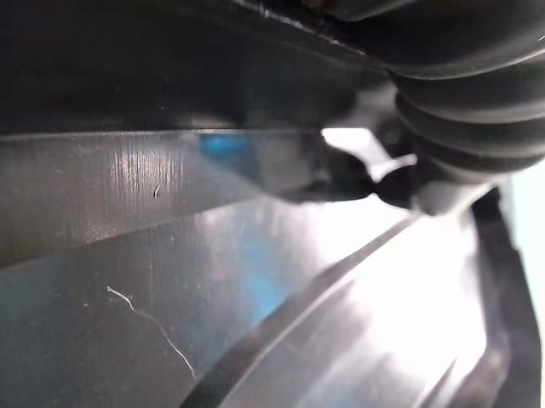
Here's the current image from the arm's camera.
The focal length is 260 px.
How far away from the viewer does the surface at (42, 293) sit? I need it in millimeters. Roughly 64mm from the viewpoint.
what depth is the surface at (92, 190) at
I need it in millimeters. It's 68mm away.
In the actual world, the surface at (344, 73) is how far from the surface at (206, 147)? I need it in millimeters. 47mm
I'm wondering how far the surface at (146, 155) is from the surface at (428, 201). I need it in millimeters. roughly 94mm
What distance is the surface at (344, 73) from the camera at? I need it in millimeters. Approximately 70mm.
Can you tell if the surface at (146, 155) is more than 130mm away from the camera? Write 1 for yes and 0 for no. 0
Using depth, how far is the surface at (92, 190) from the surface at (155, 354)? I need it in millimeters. About 51mm.
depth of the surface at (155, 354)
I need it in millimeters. 78mm or so.
